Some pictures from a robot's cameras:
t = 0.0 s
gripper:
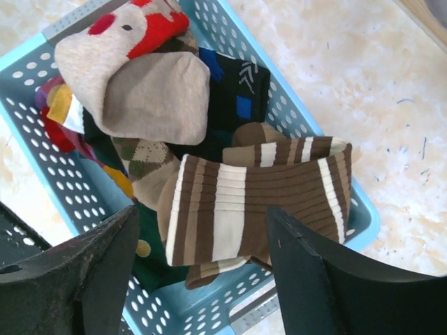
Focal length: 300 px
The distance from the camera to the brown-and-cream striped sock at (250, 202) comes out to 9.1 inches.
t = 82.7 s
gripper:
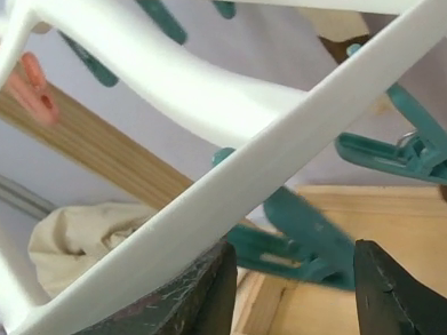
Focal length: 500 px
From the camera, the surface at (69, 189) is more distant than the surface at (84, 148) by 18.3 inches.
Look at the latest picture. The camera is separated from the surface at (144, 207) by 35.3 inches.
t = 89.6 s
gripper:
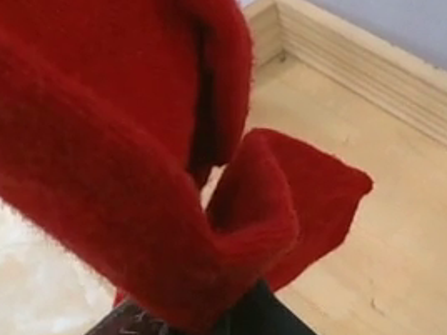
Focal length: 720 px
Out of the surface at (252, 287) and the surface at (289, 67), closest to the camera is the surface at (252, 287).
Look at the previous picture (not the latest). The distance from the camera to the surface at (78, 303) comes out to 5.2 inches.
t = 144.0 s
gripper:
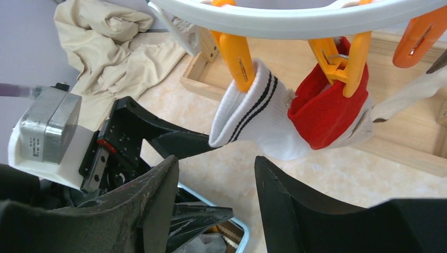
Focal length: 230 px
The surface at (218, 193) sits 20.1 inches from the camera.
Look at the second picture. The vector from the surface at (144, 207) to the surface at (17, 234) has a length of 10.3 inches.
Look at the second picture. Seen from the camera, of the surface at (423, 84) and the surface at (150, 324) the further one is the surface at (423, 84).
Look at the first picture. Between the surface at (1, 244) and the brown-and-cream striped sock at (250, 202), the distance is 10.8 inches.
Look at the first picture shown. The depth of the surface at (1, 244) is 12.2 inches.
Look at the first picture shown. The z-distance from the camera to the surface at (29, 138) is 9.9 inches.
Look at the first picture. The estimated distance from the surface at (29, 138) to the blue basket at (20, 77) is 2.3 inches.
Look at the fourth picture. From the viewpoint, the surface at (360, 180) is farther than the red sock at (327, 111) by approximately 10.8 inches.
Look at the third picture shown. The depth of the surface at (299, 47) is 21.4 inches.
